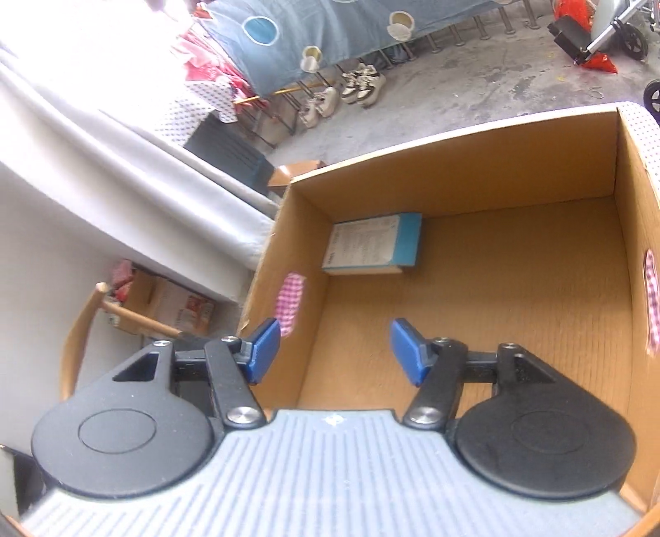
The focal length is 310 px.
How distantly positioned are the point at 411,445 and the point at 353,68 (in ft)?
6.221

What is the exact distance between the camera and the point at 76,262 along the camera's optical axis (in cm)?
119.1

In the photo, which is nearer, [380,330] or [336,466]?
[336,466]

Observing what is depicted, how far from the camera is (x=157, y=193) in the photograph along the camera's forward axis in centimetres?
105.0

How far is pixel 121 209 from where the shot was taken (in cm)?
101.7

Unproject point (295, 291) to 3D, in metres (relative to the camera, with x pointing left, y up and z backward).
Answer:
(0.050, -0.045, -0.374)

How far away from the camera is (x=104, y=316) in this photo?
1.324 metres

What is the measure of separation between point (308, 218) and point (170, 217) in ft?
3.360

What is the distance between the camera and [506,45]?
1078 millimetres

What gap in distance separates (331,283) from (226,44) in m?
1.903

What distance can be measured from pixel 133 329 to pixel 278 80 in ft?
5.473

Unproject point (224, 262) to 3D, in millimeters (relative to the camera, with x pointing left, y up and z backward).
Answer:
(527, -40, -1381)

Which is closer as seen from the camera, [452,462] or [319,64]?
[452,462]

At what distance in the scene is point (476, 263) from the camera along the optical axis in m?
0.312

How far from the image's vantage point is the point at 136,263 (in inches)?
48.99

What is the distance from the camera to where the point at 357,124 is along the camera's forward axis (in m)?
1.487

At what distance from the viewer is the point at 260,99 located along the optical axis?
74.94 inches

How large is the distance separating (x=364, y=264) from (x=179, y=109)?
1399mm

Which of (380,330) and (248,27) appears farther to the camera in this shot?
(248,27)

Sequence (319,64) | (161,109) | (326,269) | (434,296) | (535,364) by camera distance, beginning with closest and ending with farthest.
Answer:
(535,364), (434,296), (326,269), (161,109), (319,64)

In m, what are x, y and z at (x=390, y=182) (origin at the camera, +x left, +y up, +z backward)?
(-0.057, 0.077, -0.321)

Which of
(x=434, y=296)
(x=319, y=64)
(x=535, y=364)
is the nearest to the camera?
(x=535, y=364)

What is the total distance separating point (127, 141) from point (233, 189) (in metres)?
0.535
